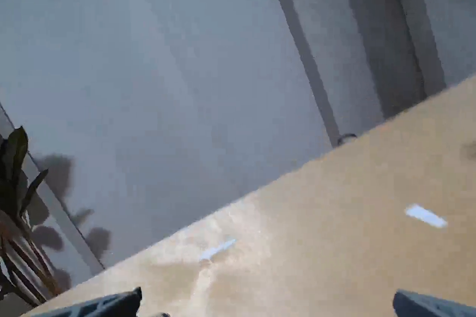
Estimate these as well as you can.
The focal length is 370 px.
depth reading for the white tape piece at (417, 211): 0.33 m.
